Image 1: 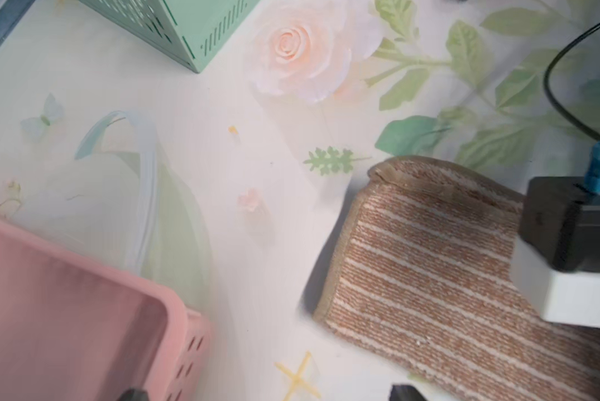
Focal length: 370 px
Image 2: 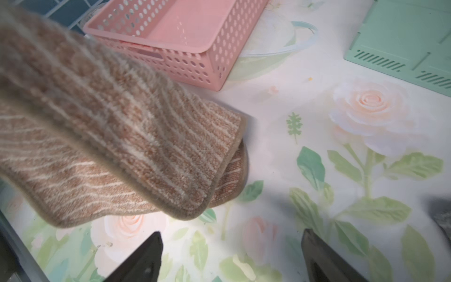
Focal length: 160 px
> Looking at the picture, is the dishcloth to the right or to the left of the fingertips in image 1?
Right.
